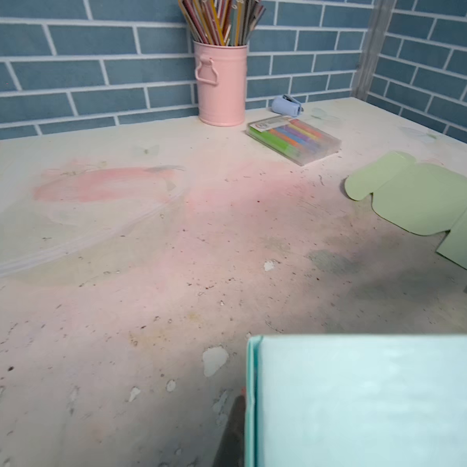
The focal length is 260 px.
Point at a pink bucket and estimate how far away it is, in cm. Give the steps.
Location: (219, 62)
Edge pixels: (197, 83), (246, 84)
Apparent size = sqrt((246 - 197)**2 + (84 - 83)**2) = 49 px
True size ~ 8.8 cm
Depth = focal length * true size / apparent size = 260 * 8.8 / 49 = 46.7 cm
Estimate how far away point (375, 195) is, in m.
0.364
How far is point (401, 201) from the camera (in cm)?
35.8
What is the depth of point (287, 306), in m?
0.228
